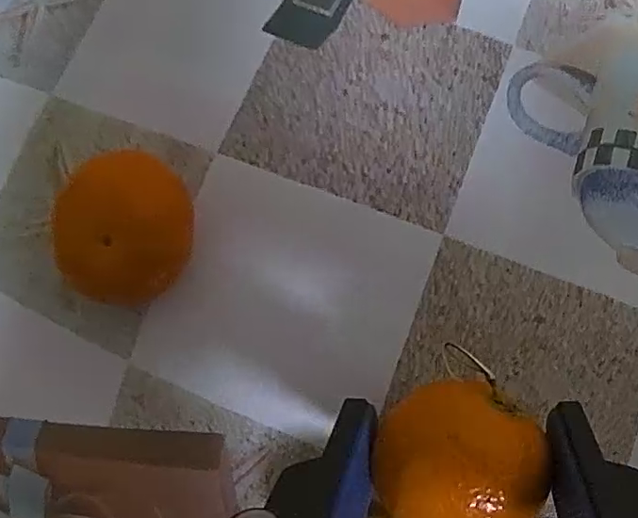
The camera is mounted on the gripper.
How far into the scene is the orange mandarin near (460, 472), counting from the camera? Don't use digits.

Ten centimetres

Give me the range from the camera to the checkered printed cloth near (323, 109). Don't use digits.

Sixteen centimetres

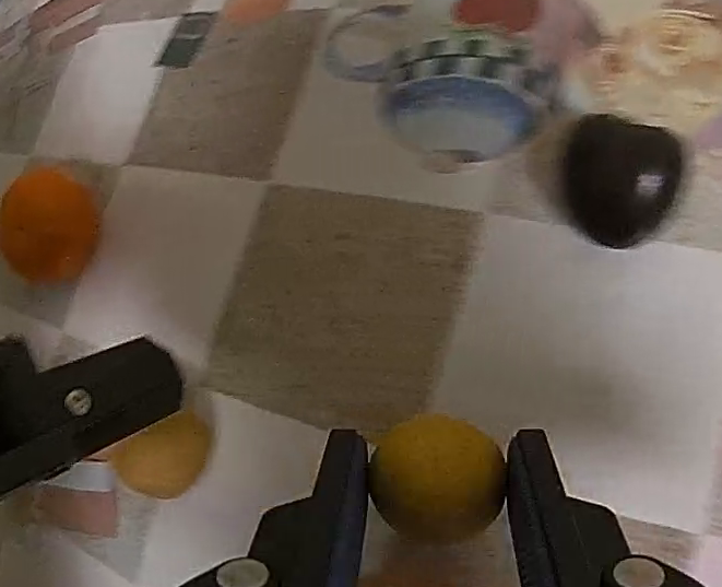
How far into the scene is the small yellow fruit near (437, 477), counting from the camera? Don't use digits.

Eleven centimetres

Give me the range from the camera to pixel (672, 81). Don't use digits.

Fifteen centimetres

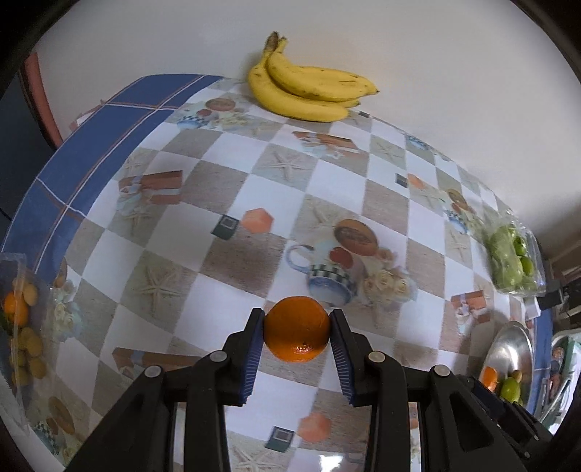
How far into the scene is pixel (386, 88), counting from the camera? Don't use digits.

Twenty-nine centimetres

Give me the range from the camera to pixel (212, 109). Don't use digits.

Twenty-eight centimetres

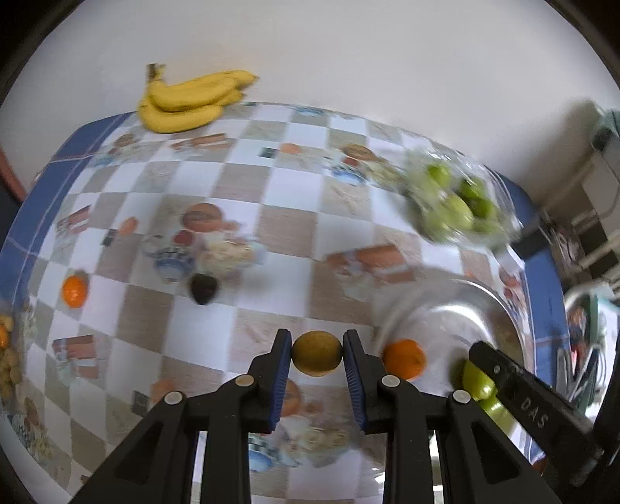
How far into the scene is the bananas near (186, 101), counting from the camera? Don't use digits.

Twenty-six centimetres

Give me the range from the camera to the tablecloth near (271, 202). Don't use digits.

Twenty-six centimetres

